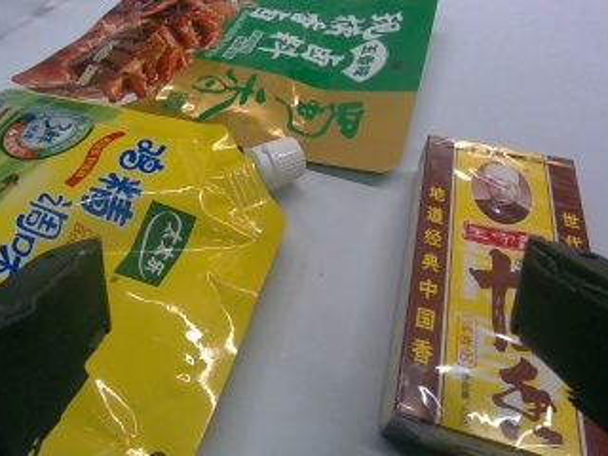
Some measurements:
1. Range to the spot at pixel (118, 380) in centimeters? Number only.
12.5
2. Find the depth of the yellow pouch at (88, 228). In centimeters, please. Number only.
15.2
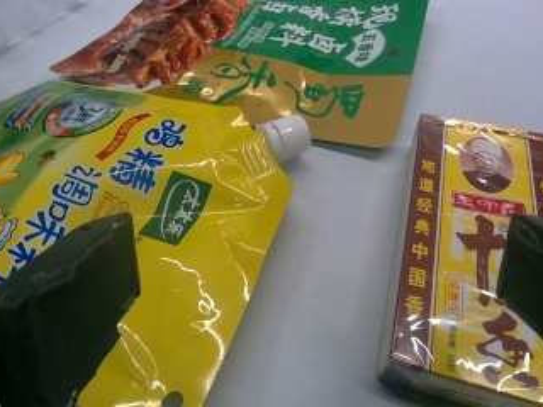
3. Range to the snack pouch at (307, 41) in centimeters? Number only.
24.9
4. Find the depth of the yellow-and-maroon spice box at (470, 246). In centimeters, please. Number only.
13.2
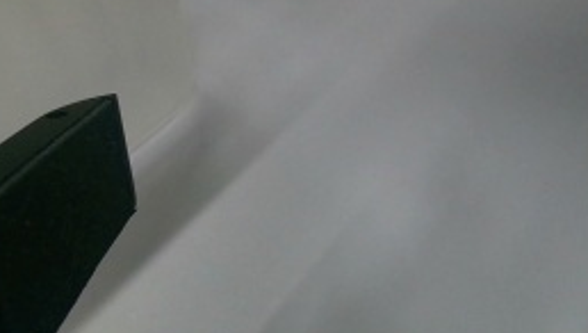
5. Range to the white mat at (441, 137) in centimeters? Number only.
18.1
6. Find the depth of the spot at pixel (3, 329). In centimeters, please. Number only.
6.7
